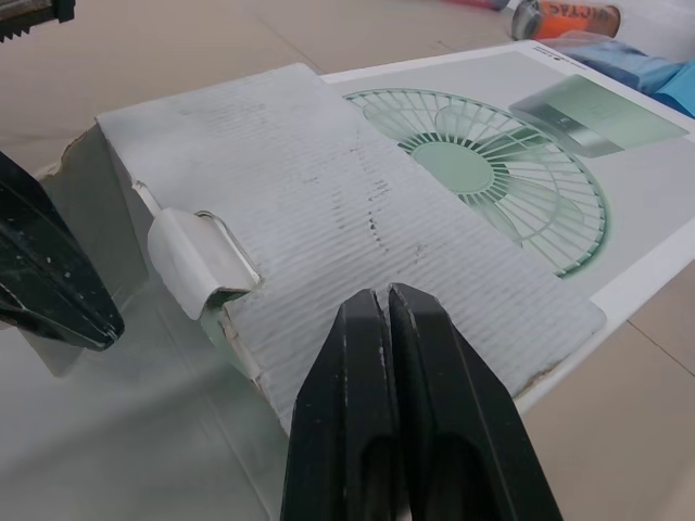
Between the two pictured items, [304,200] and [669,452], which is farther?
[669,452]

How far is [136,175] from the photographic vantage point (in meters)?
0.127

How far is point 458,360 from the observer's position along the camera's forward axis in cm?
6.9

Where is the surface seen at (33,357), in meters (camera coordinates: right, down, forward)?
(-0.126, 0.037, 0.170)

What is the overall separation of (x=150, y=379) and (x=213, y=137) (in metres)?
0.100

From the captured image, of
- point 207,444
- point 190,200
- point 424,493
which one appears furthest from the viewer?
point 207,444

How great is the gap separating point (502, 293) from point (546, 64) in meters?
0.191

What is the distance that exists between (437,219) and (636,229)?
75mm

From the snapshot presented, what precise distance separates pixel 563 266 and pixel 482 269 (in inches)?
1.13

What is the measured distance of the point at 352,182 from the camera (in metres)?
0.138

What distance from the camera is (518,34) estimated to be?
0.509 metres

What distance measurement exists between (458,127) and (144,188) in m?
0.124

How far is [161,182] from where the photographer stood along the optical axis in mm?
126

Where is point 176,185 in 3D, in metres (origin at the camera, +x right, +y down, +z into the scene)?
(-0.051, -0.024, 0.126)

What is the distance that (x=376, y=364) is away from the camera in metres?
0.070

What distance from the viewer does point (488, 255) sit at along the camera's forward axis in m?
0.123

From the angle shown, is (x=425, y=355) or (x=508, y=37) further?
(x=508, y=37)

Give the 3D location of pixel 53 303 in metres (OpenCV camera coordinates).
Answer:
(-0.070, 0.009, 0.101)

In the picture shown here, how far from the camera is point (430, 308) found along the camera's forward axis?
0.084m

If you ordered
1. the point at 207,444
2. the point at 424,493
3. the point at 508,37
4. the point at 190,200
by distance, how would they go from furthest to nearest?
1. the point at 508,37
2. the point at 207,444
3. the point at 190,200
4. the point at 424,493

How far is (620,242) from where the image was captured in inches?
5.49
